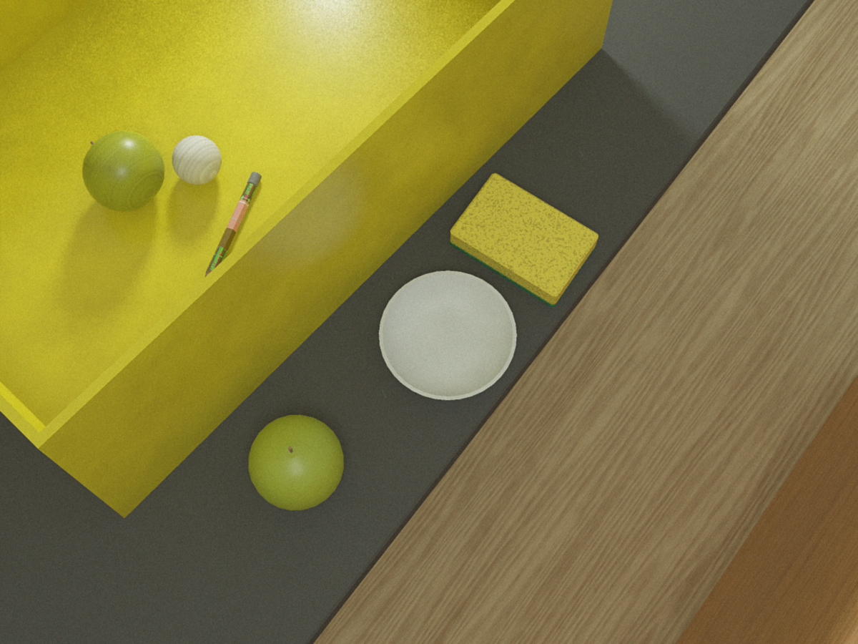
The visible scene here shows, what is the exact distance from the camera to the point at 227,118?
1065mm

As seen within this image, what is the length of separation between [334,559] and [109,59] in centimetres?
51.2

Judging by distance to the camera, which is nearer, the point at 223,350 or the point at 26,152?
the point at 223,350

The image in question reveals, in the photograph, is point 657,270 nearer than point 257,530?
No

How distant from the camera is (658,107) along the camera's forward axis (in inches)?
42.17

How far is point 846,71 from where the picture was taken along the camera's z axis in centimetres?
196.6

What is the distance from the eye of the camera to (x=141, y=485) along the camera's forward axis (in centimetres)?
92.0

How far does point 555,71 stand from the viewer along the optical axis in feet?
3.388

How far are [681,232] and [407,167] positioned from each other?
1.043 m

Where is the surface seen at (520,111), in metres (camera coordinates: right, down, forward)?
(0.081, -0.185, 1.033)

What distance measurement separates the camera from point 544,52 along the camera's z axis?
97.8 centimetres

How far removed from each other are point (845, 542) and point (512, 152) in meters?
0.447

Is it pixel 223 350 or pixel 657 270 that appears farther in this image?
pixel 657 270

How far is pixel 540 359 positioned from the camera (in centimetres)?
178.7

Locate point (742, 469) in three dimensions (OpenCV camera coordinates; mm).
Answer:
(463, 217, 1725)

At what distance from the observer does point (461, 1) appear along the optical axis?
111.0cm

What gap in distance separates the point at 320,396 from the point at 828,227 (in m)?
1.168
